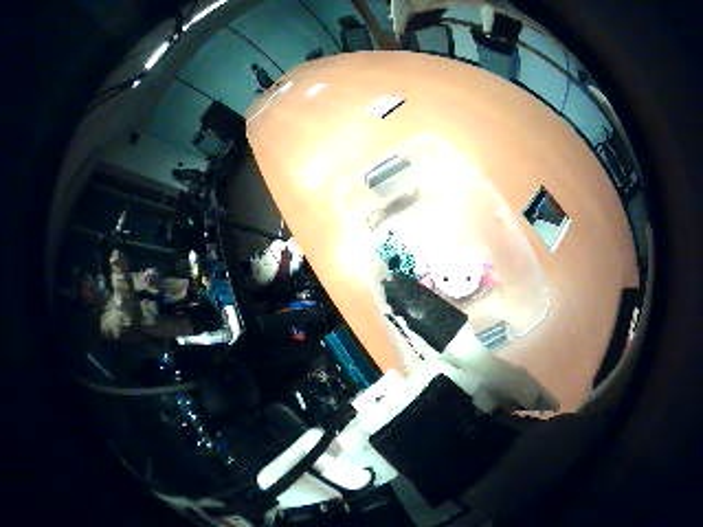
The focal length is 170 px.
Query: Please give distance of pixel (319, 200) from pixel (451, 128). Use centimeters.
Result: 59.2 centimeters
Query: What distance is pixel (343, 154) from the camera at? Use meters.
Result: 0.632 meters
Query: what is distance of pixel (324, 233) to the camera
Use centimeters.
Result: 60.7 centimeters
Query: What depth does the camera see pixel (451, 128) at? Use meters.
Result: 0.440 meters
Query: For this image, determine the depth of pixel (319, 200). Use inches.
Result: 25.4 inches
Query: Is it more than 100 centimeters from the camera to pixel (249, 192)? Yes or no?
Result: yes
